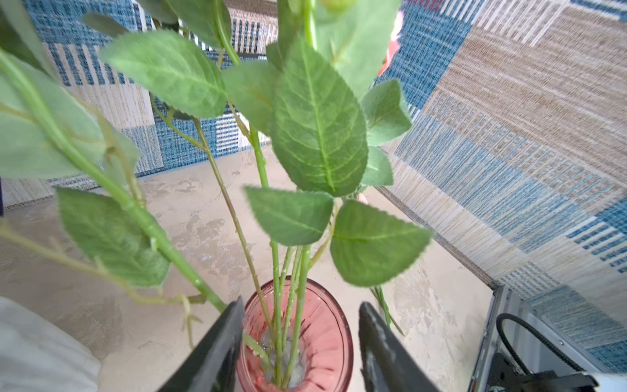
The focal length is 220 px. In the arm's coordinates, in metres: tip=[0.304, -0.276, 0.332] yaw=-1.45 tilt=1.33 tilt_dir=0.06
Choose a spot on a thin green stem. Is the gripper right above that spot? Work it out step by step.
Thin green stem: at (44, 113)
Spot straight below the gripper: (260, 381)
Offset right in the image ≈ -0.094 m
Offset up in the image ≈ 0.028 m
Image right, in the arm's axes = (cos(yaw), sin(yaw)) = (cos(-1.45), sin(-1.45)) = (0.121, -0.993)
Image up, in the arm's axes = (-sin(yaw), cos(yaw)) = (0.993, 0.121)
Move = offset right × image right + offset up × image up = -0.094 × (0.121, -0.993) + 0.028 × (0.993, 0.121) = (0.016, 0.097) m
Target = tip + move = (0.304, -0.276) + (0.016, 0.097) = (0.320, -0.179) m
Length of the move = √(0.016² + 0.097²) = 0.098 m
Lined up (within 0.02 m)? 0.098 ≥ 0.02, so no
